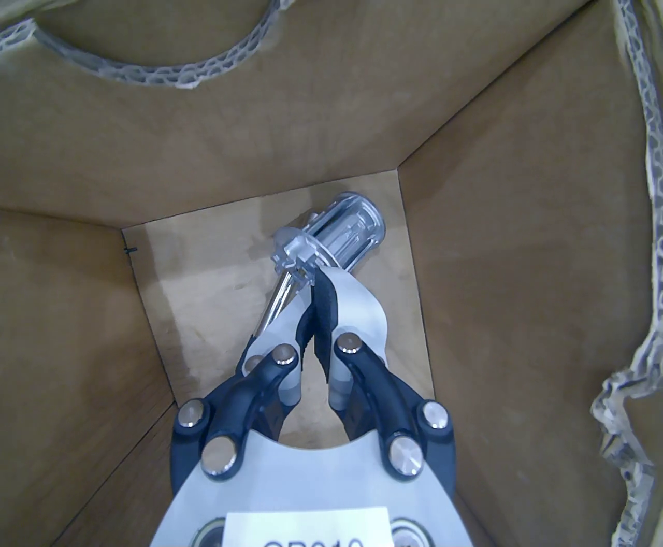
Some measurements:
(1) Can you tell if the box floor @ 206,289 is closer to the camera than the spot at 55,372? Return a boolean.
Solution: False
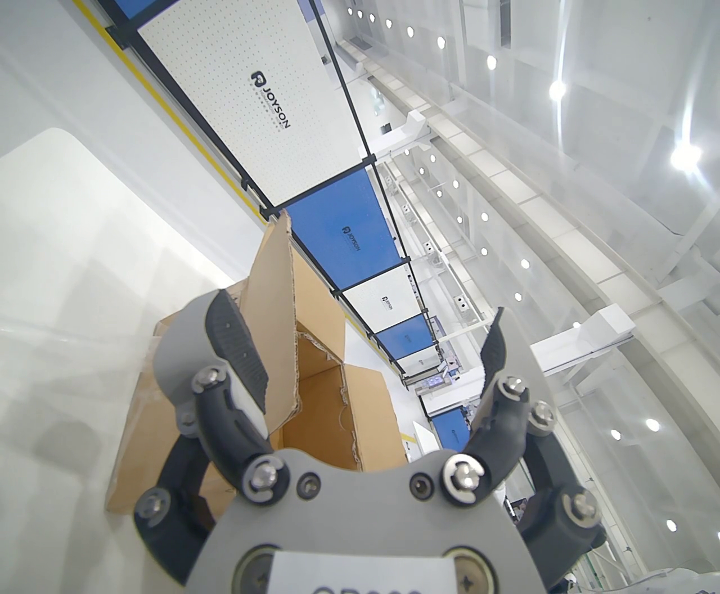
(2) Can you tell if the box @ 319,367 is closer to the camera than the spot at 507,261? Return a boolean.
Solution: True
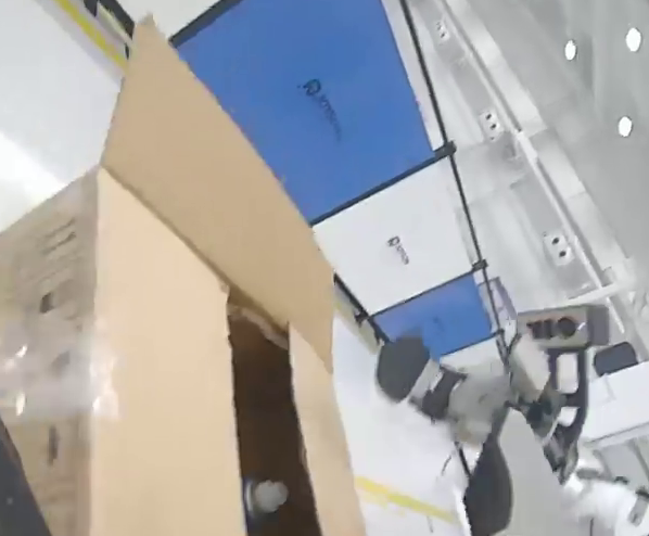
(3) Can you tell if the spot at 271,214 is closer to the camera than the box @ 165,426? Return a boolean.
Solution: False
